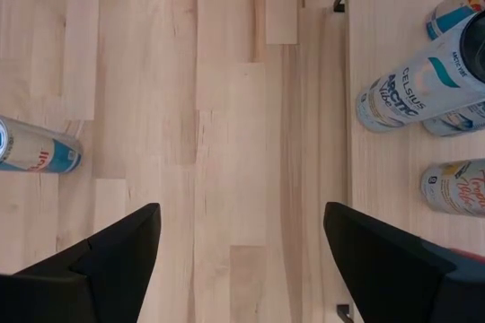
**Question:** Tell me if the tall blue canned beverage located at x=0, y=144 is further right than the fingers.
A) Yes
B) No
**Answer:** B

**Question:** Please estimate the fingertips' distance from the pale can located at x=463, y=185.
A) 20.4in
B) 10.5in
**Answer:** B

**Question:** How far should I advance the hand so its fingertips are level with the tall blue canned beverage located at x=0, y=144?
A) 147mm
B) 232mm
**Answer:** A

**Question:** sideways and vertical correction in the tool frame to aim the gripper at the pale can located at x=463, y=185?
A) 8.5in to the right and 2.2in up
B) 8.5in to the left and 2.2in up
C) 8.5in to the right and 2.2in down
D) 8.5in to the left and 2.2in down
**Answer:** C

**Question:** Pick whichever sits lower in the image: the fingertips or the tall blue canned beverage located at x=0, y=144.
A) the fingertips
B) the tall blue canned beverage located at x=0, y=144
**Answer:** A

